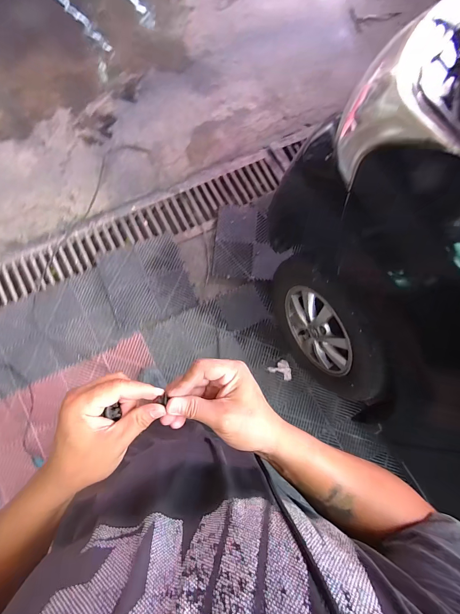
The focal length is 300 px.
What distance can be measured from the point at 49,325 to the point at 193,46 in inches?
69.22

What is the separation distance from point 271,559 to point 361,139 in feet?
2.660

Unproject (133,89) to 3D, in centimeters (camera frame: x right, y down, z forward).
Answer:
(-52.3, -114.6, 168.5)

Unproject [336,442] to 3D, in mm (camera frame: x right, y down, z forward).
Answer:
(491, 634, 1388)

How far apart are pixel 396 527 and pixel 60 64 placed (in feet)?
7.668

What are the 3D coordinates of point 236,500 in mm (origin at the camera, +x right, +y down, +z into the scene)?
(6, 189, 278)

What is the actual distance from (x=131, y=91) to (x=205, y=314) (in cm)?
127.3

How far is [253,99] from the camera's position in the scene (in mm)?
1851

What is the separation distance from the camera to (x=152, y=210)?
1589 mm

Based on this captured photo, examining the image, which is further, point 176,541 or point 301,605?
point 176,541

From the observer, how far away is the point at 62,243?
1.442 metres

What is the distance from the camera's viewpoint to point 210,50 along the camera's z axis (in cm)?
187.6

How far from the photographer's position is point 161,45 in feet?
5.889

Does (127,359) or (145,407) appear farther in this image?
(127,359)

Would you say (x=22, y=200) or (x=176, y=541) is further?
(x=22, y=200)

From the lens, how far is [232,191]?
65.56 inches

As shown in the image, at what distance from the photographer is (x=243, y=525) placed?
0.806 ft

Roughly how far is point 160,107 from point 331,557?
1999 mm

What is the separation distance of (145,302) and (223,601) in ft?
4.239

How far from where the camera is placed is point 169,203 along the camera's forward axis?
63.36 inches

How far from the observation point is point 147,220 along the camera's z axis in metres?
1.562

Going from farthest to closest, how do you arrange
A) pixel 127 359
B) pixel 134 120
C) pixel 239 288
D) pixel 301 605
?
pixel 134 120, pixel 239 288, pixel 127 359, pixel 301 605

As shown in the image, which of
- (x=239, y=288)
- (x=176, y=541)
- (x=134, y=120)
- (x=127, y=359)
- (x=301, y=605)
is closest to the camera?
(x=301, y=605)
